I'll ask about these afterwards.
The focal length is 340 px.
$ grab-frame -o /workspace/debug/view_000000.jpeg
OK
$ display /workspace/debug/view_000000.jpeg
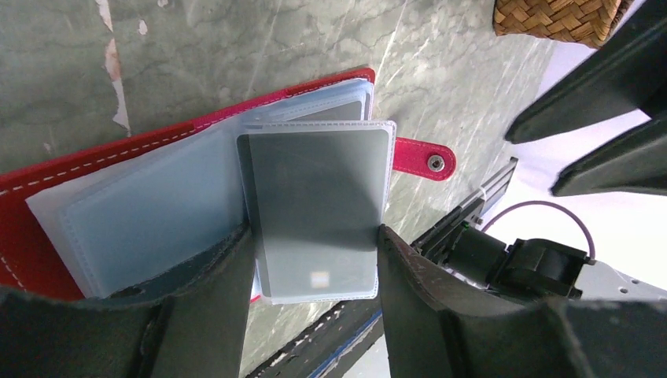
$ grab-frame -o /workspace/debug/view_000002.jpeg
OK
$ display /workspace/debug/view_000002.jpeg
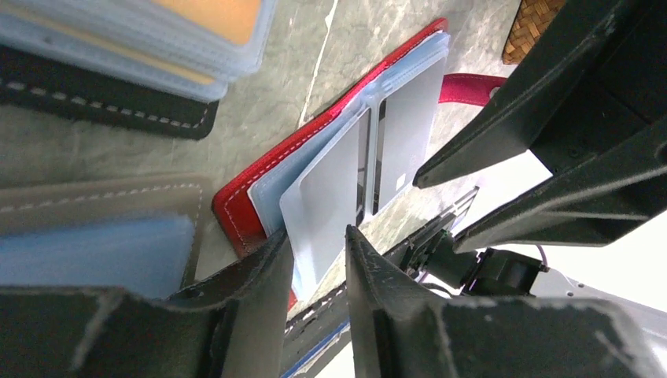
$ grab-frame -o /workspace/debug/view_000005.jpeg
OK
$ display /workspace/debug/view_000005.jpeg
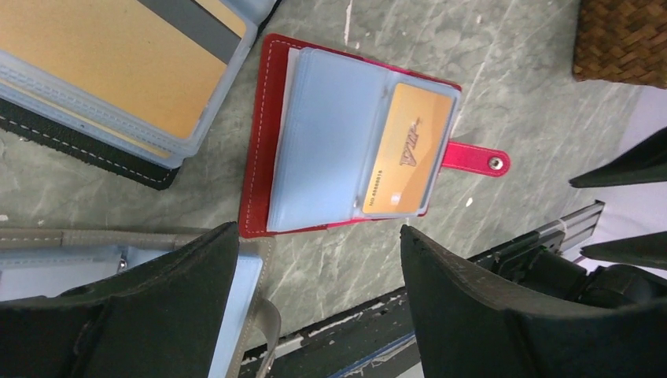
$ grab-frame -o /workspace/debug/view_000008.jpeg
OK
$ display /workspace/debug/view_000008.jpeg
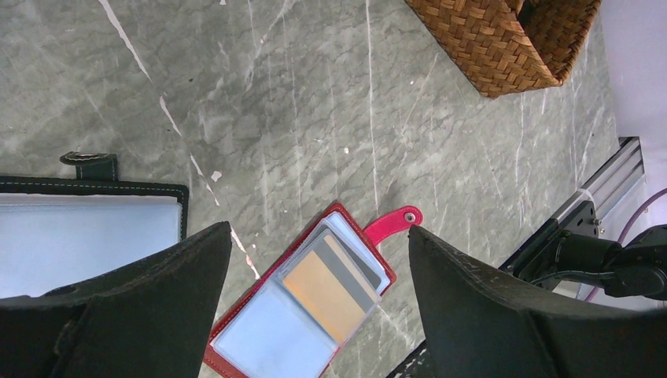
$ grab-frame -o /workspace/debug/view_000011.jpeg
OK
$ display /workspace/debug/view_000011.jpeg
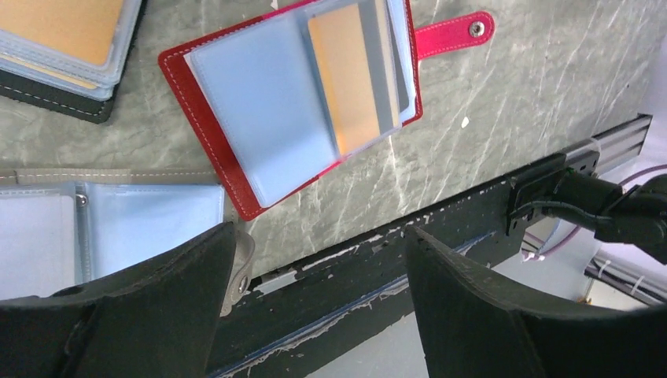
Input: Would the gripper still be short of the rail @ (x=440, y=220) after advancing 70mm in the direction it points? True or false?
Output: True
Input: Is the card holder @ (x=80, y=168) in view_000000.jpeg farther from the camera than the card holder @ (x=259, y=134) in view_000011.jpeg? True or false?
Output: False
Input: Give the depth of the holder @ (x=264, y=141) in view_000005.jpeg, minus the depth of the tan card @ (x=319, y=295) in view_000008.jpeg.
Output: -111mm
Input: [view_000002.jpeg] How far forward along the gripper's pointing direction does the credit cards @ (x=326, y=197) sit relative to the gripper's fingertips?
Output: 13mm
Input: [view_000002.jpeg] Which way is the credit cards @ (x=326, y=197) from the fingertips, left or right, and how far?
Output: Right by 3mm
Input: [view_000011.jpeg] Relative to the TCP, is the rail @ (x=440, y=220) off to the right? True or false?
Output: True
